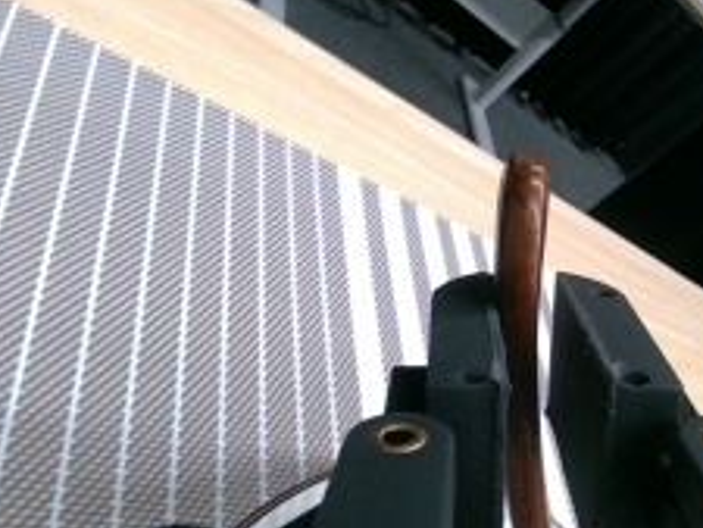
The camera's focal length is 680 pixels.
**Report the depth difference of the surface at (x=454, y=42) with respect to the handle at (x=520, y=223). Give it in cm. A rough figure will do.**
243 centimeters

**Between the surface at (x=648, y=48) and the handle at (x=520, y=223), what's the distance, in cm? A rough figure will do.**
272 centimeters

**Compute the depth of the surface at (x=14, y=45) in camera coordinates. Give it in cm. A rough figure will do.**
24 centimeters

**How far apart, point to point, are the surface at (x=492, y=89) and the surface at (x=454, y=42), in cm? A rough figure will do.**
42 centimeters

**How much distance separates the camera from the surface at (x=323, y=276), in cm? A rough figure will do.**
26 centimeters

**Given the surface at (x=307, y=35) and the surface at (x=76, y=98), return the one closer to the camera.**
the surface at (x=76, y=98)

